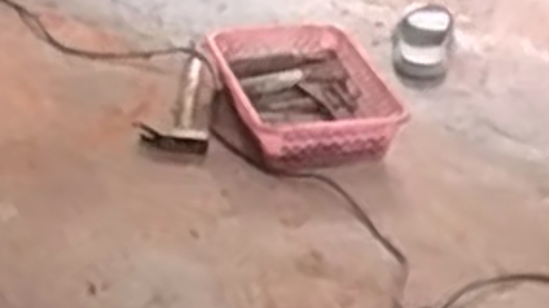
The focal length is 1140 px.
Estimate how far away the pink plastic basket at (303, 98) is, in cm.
172.3
